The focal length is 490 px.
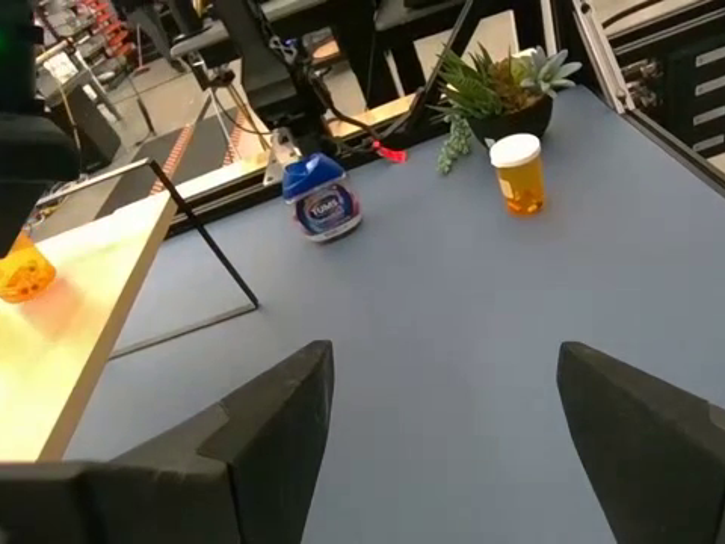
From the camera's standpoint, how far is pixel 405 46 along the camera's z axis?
1045mm

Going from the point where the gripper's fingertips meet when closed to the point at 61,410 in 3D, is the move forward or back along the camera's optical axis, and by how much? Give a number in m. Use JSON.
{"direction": "forward", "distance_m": 0.153}

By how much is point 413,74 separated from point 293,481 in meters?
1.140

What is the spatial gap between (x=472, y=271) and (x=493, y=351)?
0.311 ft

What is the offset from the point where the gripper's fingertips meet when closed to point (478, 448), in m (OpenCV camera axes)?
(0.055, 0.094, 0.201)

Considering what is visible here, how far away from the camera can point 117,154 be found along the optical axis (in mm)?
3689

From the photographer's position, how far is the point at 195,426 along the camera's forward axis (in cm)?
6.8

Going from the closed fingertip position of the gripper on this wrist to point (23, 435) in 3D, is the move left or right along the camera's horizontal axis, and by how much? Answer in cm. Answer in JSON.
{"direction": "left", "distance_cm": 18.9}

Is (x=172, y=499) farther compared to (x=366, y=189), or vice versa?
(x=366, y=189)

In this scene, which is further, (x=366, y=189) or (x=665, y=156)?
(x=366, y=189)

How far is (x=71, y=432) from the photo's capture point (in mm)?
261

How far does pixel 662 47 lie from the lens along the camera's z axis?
0.592m

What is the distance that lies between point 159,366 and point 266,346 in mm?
123

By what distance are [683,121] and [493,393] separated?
565 mm

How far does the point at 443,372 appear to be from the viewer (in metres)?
0.364

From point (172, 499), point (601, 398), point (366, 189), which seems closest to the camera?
point (172, 499)

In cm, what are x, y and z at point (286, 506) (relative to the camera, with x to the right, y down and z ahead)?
(-1.2, 3.6, 7.6)

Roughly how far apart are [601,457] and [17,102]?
1.149ft

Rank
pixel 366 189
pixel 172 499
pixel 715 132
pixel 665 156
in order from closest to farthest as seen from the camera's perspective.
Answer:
1. pixel 172 499
2. pixel 665 156
3. pixel 366 189
4. pixel 715 132

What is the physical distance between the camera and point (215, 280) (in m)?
0.587

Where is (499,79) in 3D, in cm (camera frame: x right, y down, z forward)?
(14.4, -20.2, 50.3)

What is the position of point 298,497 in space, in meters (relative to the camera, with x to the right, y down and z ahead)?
(-0.010, 0.037, 0.081)

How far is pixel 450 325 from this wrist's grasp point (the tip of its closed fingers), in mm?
293

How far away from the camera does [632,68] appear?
609mm

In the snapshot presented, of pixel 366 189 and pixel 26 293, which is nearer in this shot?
pixel 26 293

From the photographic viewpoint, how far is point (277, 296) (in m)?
0.515

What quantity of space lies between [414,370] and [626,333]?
0.510 feet
